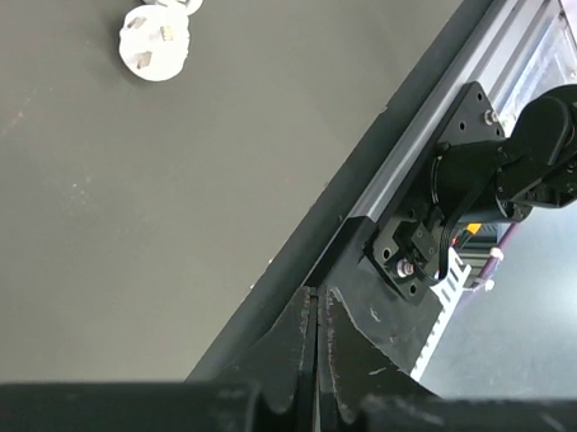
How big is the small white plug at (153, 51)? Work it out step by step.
Physical size ≈ 3.3 cm
Endpoints: (153, 5), (153, 80)
Apparent size = 80 - 5 = 75 px
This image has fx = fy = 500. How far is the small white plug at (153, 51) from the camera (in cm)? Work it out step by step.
Depth = focal length × physical size / apparent size = 500 × 3.3 / 75 = 22.0 cm
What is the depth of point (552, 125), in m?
0.298
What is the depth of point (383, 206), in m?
0.362
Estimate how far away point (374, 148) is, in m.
0.380
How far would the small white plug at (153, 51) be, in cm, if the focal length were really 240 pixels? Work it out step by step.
Depth = focal length × physical size / apparent size = 240 × 3.3 / 75 = 10.6 cm
